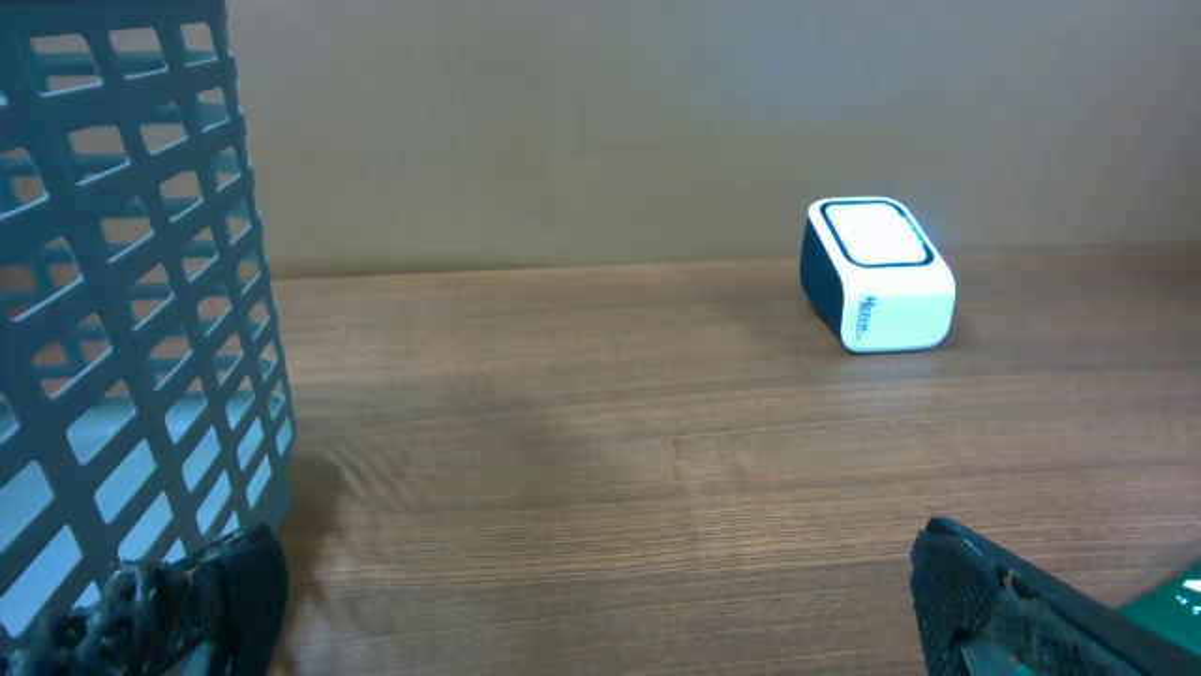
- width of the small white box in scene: 121 mm.
